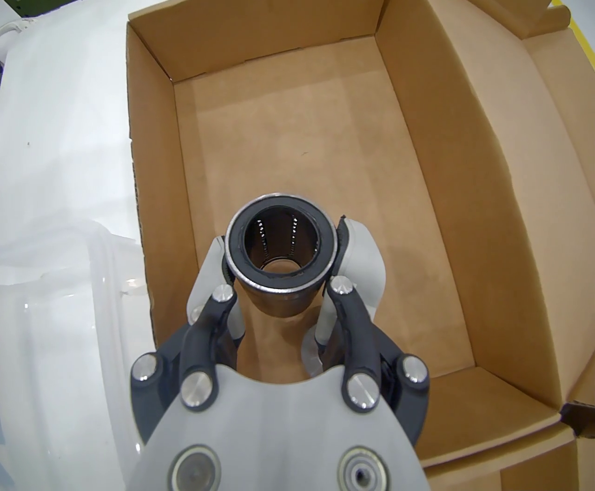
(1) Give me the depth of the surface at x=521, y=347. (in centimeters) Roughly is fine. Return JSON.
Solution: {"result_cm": 12}
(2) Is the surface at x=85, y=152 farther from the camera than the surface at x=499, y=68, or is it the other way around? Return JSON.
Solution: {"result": "surface at x=85, y=152"}
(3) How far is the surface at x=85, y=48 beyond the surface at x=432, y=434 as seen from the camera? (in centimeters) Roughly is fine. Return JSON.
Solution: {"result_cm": 12}
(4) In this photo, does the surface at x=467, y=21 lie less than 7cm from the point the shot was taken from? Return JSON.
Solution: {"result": false}
